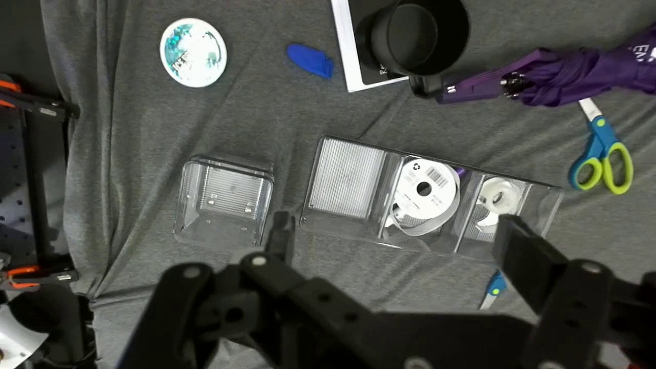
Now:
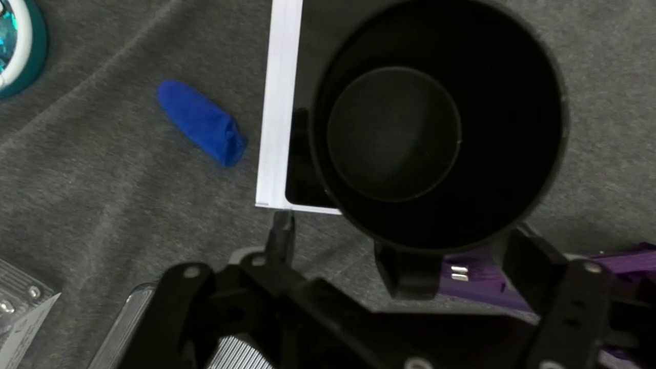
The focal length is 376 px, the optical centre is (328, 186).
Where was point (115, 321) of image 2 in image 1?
[299, 170]
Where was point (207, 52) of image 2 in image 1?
[302, 24]
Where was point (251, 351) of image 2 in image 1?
[365, 163]
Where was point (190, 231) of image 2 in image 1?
[320, 116]
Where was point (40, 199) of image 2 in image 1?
[247, 124]
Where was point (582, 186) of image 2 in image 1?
[503, 29]
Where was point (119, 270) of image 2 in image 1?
[293, 146]
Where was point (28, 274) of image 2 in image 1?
[255, 160]
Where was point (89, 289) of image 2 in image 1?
[283, 159]
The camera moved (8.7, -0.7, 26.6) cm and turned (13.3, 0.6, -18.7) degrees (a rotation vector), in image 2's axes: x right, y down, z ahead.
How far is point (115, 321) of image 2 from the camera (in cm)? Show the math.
Match in image 1: (299, 170)
Lens distortion: small
Without the rotation = (299, 170) rotated by (-13.3, -0.6, 18.7) degrees = (287, 247)
Parallax in x = 287 - 115 = 172 px
Pixels from centre = 287 - 328 = -41 px
Depth = (focal length * move right - pixels from centre * move ahead) / parallax = (376 * 8.7 - (-41) * 26.6) / 172 = (3271.2 - (-1090.6)) / 172 = 4361.8 / 172 = 25.4 cm
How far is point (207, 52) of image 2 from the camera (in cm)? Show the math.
Match in image 1: (302, 24)
Lens distortion: small
Without the rotation = (302, 24) rotated by (-13.3, -0.6, 18.7) degrees = (336, 118)
Parallax in x = 336 - 207 = 129 px
Pixels from centre = 336 - 328 = 8 px
Depth = (focal length * move right - pixels from centre * move ahead) / parallax = (376 * 8.7 - 8 * 26.6) / 129 = (3271.2 - 212.8) / 129 = 3058.4 / 129 = 23.7 cm
